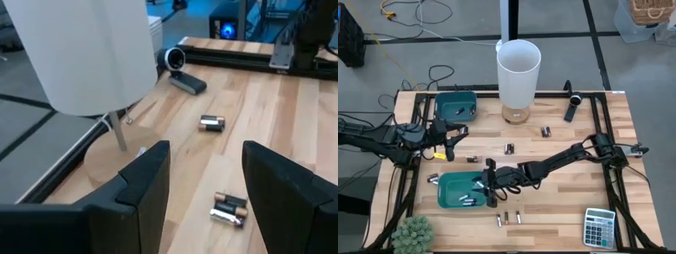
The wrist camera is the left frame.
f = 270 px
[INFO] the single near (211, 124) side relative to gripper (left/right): Right.
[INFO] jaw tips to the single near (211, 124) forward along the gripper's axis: 39.5 cm.
